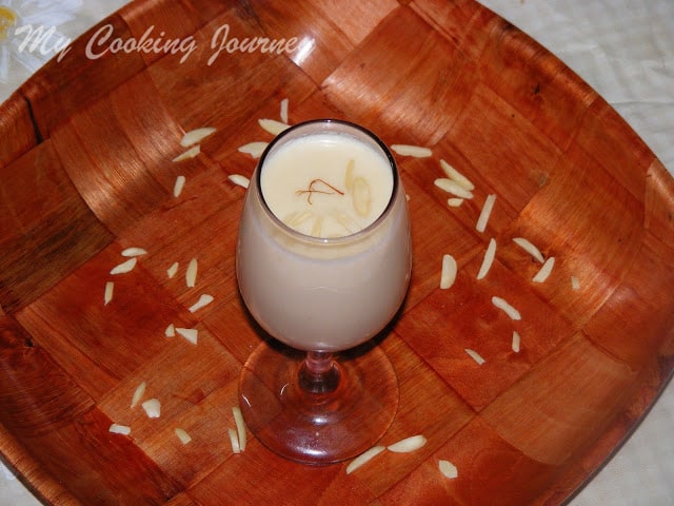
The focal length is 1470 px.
3D distance between the glass rim at column 341, row 237 and the glass base at column 317, row 408: 139mm.
farthest of the wine glass at column 321, row 290 and the glass stem at column 318, row 373: The glass stem.
the slivered almond at column 239, row 427 depth (from camera): 598mm.
nearer item, the glass base at column 317, row 408 vs the glass rim at column 341, row 237: The glass rim.
